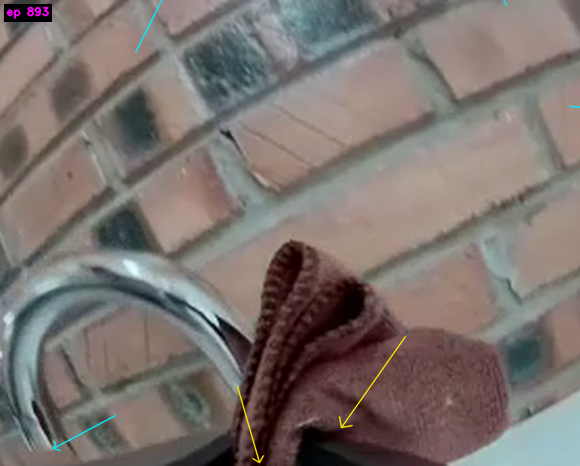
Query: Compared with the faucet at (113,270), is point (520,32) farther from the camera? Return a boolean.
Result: True
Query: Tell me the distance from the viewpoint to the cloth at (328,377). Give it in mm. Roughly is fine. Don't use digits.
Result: Ninety-two millimetres.
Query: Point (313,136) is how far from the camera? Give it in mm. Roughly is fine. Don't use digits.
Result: One hundred eighty-two millimetres.
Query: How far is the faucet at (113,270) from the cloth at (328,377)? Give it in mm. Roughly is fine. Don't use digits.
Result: Eighty-eight millimetres.
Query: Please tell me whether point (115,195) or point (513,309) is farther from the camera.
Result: Point (115,195).
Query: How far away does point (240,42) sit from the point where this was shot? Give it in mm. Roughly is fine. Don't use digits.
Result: One hundred eighty-four millimetres.
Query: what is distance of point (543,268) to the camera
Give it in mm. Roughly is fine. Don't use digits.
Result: One hundred sixty-nine millimetres.
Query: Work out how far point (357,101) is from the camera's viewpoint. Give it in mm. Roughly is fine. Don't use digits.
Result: One hundred seventy-eight millimetres.
